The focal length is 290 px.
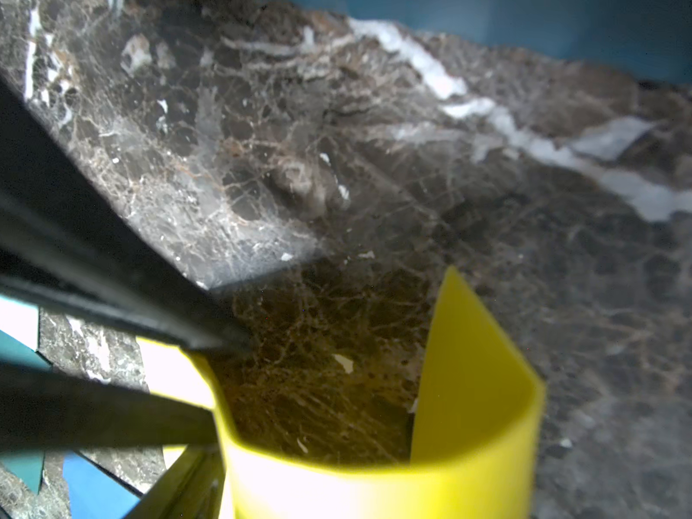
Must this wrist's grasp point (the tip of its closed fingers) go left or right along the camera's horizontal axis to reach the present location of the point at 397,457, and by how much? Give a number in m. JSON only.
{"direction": "right", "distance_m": 0.027}

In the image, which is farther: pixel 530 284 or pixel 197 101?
pixel 197 101

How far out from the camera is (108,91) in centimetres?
11.6

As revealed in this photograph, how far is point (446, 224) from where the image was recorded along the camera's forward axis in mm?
88

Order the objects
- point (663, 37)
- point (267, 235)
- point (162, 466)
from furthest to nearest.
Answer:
point (162, 466)
point (267, 235)
point (663, 37)

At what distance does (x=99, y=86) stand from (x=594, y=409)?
206 millimetres

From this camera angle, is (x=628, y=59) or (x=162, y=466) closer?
(x=628, y=59)

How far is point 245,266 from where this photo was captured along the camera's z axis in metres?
0.109

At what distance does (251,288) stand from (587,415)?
10.9 cm

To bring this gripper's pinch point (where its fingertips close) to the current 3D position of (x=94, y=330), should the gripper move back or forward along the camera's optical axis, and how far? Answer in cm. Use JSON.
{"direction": "forward", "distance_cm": 4.8}

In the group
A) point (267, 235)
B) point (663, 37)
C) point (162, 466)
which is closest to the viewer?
point (663, 37)

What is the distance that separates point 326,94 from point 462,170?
0.046 meters

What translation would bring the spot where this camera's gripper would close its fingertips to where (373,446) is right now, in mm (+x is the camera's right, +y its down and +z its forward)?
(18, 10, 11)

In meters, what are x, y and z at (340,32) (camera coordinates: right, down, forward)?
(-0.002, -0.063, 0.088)

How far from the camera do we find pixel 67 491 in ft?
0.565

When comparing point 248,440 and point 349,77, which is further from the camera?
point 248,440

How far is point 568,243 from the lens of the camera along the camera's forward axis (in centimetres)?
8.1

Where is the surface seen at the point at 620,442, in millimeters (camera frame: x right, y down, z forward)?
(73, 45, 84)

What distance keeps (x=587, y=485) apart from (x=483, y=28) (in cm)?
11.9

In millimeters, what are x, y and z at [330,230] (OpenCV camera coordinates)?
(-6, -9, 98)

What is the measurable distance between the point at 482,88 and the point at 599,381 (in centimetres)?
7.8

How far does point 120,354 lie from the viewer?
137mm

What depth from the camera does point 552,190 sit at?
8.0 cm

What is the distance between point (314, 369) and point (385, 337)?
1.18 inches

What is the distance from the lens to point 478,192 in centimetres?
8.5

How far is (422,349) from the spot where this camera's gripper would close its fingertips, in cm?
4.2

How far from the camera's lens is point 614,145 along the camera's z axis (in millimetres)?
76
